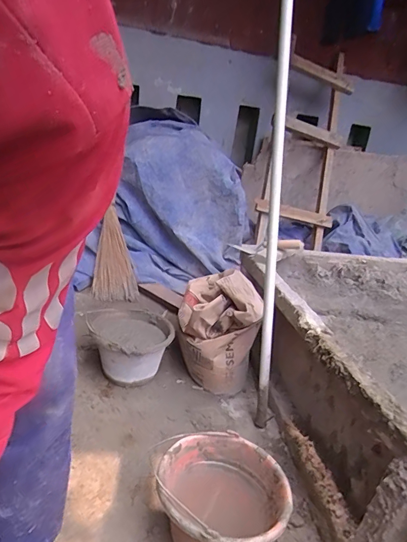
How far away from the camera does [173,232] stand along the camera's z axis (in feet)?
5.414

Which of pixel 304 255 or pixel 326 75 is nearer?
pixel 304 255

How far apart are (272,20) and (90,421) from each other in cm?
184.4

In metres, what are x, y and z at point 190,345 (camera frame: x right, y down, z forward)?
(-0.038, 0.218, 1.139)

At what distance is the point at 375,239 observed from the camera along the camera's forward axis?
1840 millimetres

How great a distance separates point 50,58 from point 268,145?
208.7 cm

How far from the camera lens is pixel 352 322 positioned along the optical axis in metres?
1.437

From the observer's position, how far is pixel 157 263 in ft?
5.591

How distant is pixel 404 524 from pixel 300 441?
0.332m

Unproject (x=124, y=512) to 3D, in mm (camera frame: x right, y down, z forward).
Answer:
(-161, 492, 790)

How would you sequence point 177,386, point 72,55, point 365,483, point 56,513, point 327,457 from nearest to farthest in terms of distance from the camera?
point 72,55
point 56,513
point 365,483
point 327,457
point 177,386

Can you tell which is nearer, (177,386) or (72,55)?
(72,55)

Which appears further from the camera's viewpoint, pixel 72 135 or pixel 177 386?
pixel 177 386

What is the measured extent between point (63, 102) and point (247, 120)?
218.1 cm

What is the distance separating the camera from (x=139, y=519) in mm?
780

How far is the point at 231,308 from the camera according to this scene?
105.6 cm

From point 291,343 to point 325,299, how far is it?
0.463 m

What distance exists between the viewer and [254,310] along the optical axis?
1052 mm

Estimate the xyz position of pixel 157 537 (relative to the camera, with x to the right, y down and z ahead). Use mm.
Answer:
(-88, 515, 749)

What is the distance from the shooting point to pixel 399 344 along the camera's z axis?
1.430 metres

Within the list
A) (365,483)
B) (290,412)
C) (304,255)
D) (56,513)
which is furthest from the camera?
(304,255)

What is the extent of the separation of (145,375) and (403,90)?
201.3 centimetres

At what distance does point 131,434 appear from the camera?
3.197 ft
